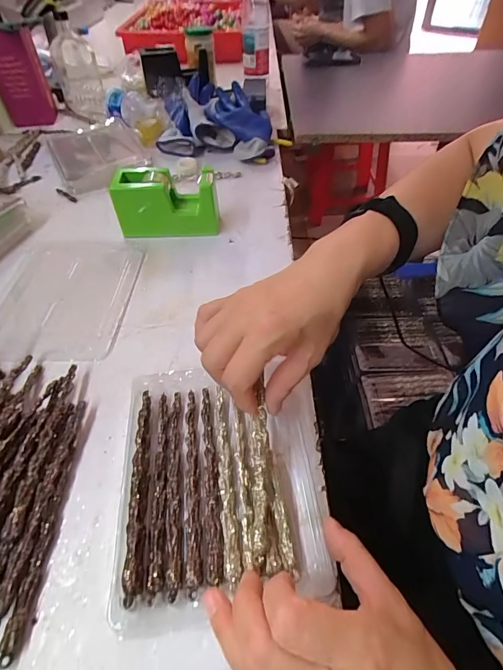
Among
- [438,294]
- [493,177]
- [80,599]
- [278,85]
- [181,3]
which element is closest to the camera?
[80,599]

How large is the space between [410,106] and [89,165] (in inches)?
57.38

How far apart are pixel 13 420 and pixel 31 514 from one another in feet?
0.283

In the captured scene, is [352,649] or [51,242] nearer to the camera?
[352,649]

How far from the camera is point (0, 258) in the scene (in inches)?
18.76

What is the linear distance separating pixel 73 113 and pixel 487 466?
910mm

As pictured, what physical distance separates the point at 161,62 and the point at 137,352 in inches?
23.25

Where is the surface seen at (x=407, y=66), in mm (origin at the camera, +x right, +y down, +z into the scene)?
(574, -991, 1363)

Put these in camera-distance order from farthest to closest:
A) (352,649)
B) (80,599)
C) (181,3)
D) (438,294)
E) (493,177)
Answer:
(181,3) → (438,294) → (493,177) → (80,599) → (352,649)

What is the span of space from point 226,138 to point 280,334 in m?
0.543

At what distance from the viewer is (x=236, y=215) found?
545 millimetres

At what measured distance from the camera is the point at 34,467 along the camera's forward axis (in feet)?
0.971

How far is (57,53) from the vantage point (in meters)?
0.852

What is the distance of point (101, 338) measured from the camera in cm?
39.6

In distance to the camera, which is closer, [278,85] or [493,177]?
[493,177]

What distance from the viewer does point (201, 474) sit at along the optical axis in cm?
30.6

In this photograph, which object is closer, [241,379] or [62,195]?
[241,379]

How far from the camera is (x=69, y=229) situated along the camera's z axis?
516 millimetres

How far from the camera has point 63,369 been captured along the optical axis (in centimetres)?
38.1

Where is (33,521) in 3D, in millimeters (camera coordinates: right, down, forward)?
(-154, 131, 276)

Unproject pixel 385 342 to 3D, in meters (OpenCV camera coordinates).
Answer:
(0.285, 0.016, 0.814)

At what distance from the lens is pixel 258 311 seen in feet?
0.877

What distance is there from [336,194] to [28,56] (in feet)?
5.167
